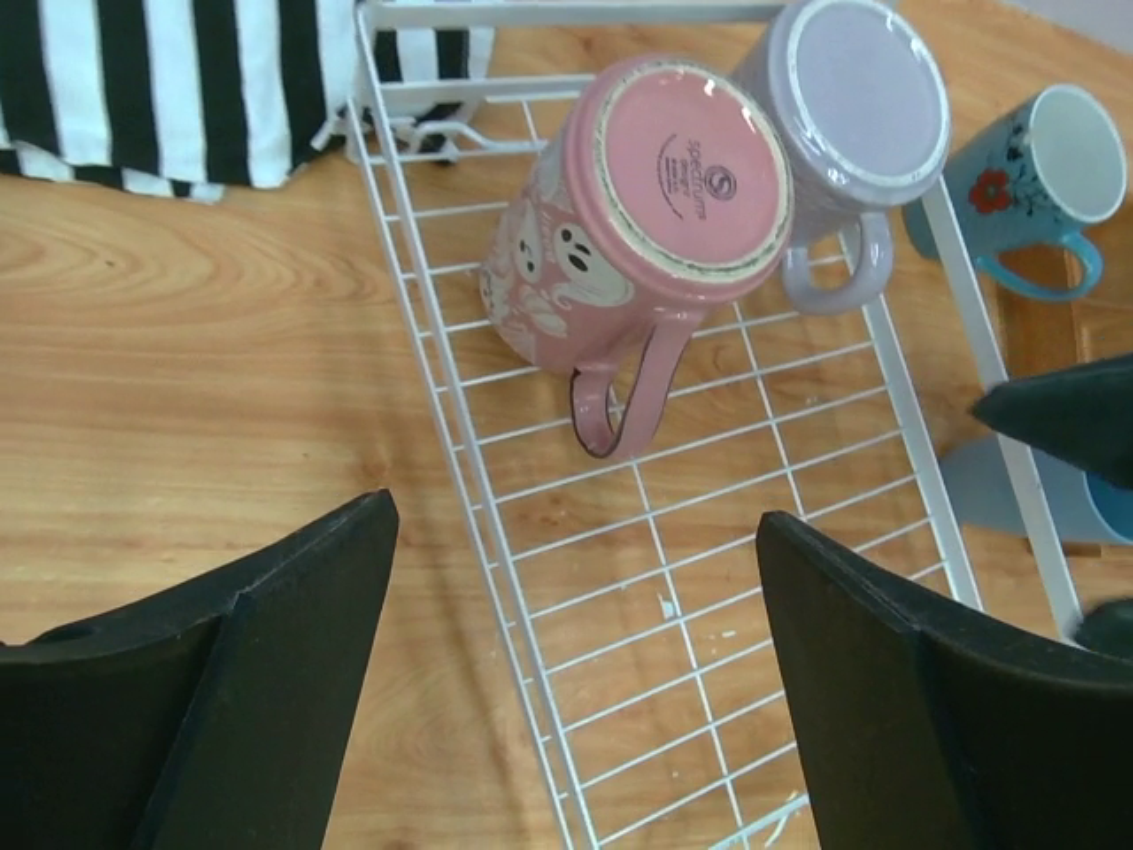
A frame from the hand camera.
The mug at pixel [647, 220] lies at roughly 21 cm from the camera.
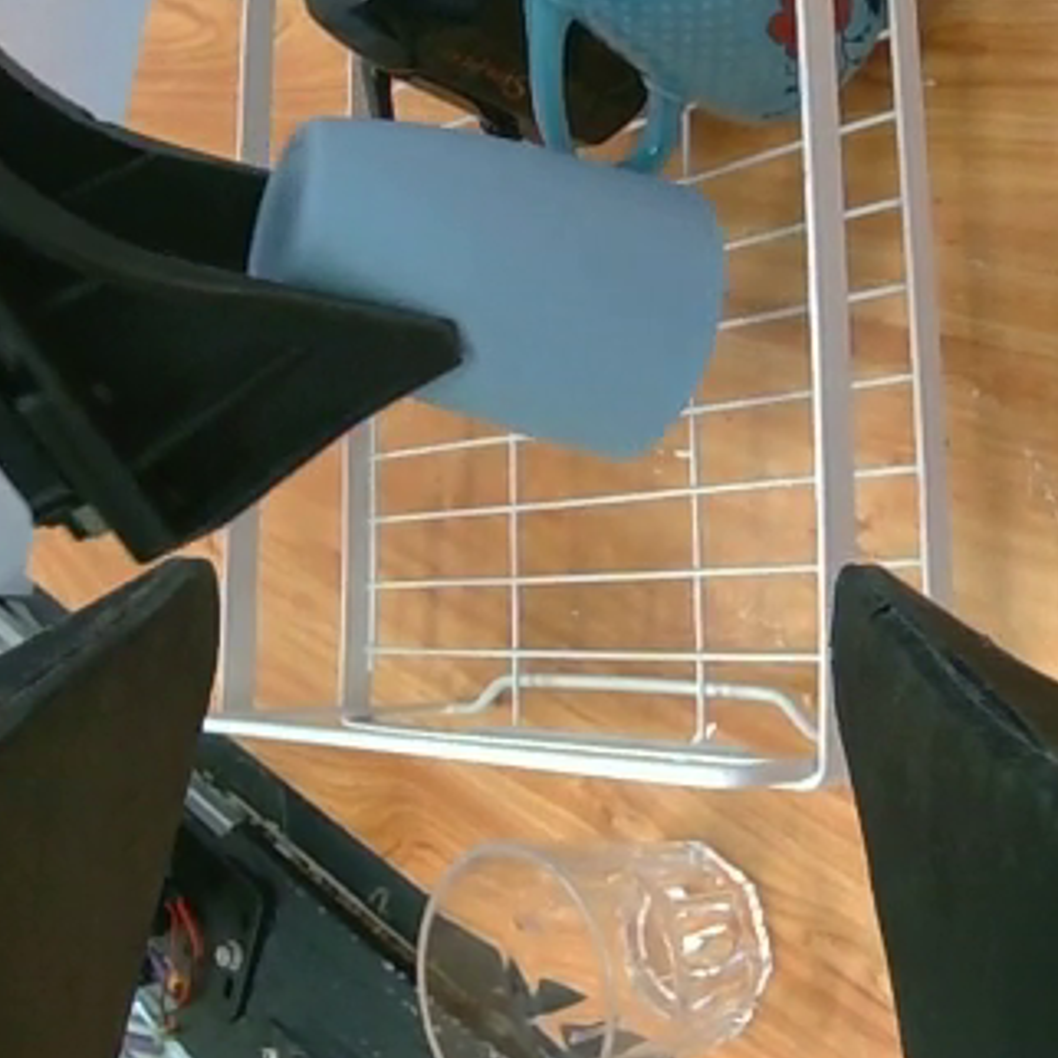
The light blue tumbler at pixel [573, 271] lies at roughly 31 cm from the camera.
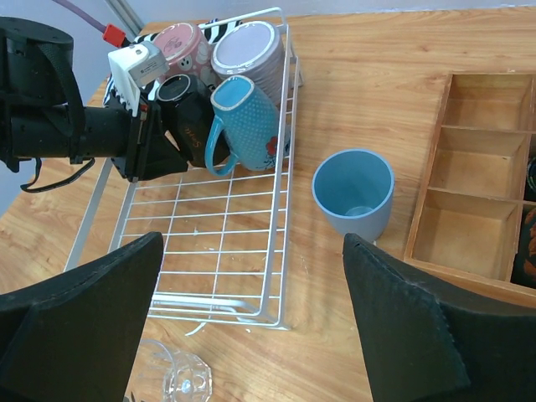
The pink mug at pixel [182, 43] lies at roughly 44 cm from the camera.
